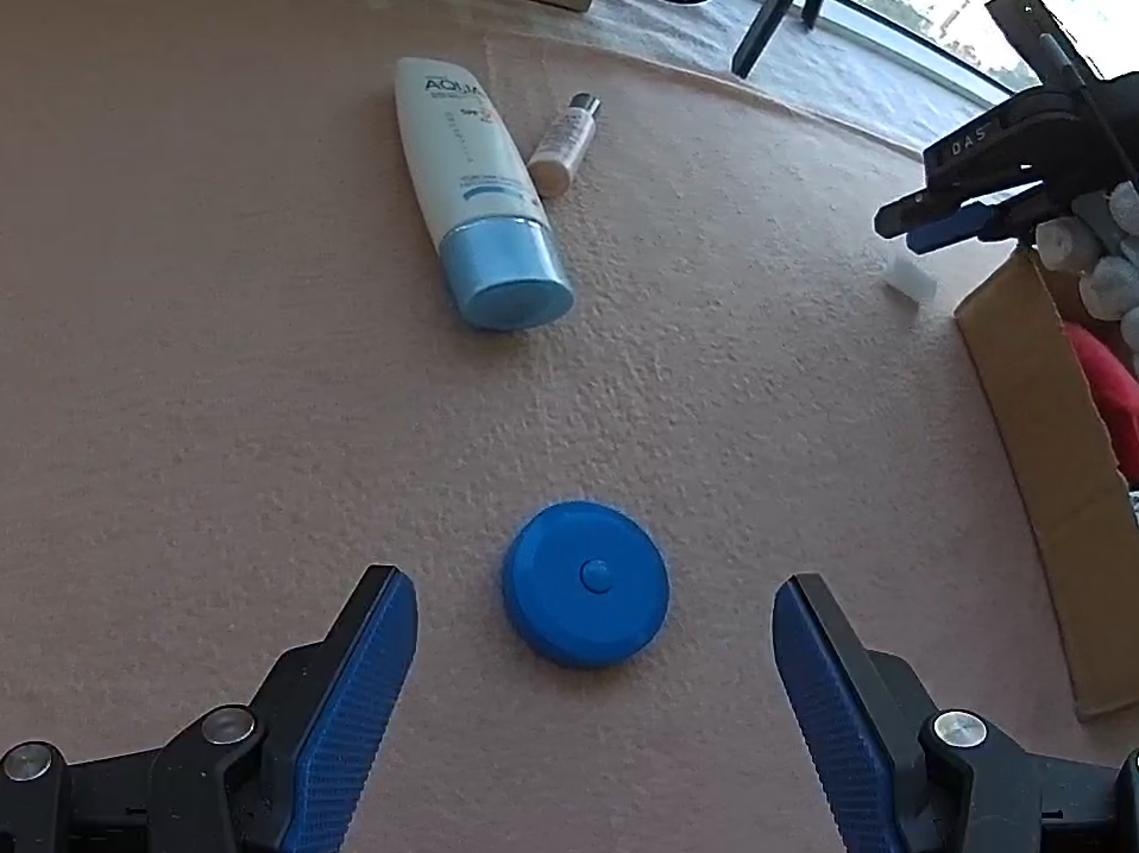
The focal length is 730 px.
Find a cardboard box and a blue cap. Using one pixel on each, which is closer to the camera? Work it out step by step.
Cardboard box: at (1124, 646), depth ≈ 26.1 cm
Blue cap: at (581, 576), depth ≈ 20.6 cm
Depths: 20.6 < 26.1
Answer: blue cap
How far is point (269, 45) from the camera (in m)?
0.29
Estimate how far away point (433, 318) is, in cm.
25.0
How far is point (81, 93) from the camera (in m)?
0.23
